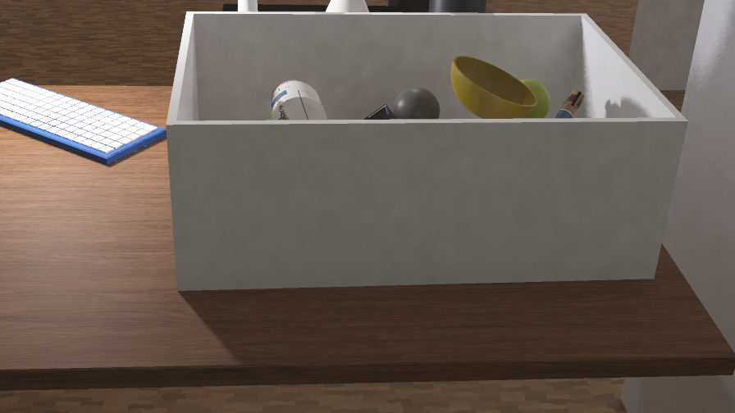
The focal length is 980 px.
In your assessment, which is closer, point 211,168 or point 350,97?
point 211,168

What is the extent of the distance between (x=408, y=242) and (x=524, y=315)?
16.4cm

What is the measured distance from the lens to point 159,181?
1427 millimetres

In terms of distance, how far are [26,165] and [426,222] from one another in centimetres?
64.8

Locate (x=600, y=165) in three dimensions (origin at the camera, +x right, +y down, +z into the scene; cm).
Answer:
(27.6, -4.8, 115.9)

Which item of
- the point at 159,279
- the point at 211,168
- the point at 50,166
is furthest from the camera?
the point at 50,166

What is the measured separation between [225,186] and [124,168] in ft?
1.295

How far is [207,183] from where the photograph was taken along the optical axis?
3.664 feet

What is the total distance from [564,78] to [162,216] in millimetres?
654

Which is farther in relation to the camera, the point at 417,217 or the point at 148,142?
the point at 148,142

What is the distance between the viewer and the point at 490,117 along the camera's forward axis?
1.261m

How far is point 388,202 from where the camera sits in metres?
1.153

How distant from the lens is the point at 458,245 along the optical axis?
3.914ft

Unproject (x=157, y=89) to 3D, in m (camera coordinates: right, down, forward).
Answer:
(-0.372, -0.207, 1.728)

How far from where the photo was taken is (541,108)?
1.334 metres

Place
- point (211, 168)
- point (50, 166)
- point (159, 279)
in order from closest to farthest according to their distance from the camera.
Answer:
point (211, 168) < point (159, 279) < point (50, 166)

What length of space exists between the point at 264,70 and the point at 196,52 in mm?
104

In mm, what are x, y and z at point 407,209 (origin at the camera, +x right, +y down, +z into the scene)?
(47, 3, 1160)

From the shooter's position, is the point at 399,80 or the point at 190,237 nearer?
the point at 190,237

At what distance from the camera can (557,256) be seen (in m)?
1.216

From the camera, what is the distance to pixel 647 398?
204.4 centimetres

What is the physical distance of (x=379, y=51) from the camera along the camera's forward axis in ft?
4.832

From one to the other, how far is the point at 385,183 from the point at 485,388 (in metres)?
1.190
